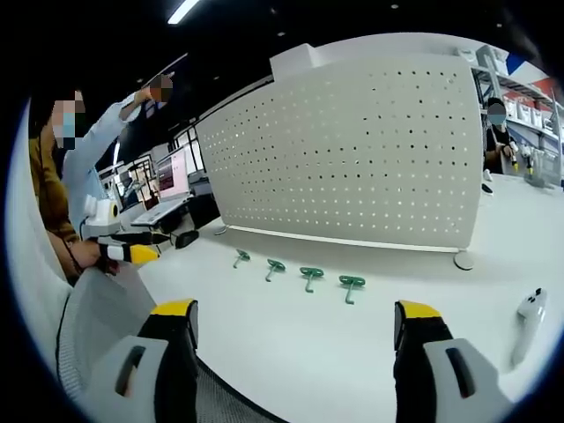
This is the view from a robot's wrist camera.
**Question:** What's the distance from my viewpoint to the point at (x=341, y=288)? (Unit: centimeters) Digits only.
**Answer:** 28.8

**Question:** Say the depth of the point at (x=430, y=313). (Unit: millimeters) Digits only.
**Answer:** 70

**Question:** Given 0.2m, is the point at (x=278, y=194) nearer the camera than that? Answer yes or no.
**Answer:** no

